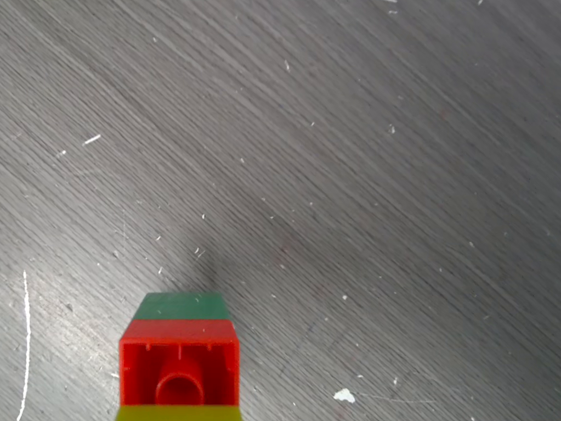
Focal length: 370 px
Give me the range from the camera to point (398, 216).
Its depth is about 20.2 centimetres.

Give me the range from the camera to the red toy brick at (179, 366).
Its depth is about 8.9 centimetres.

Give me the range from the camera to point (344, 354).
Its depth is about 19.6 centimetres.

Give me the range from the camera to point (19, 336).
Its depth is about 15.9 centimetres.

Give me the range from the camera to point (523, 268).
Its depth is about 21.6 centimetres.

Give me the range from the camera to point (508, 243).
Its depth is about 21.4 centimetres.

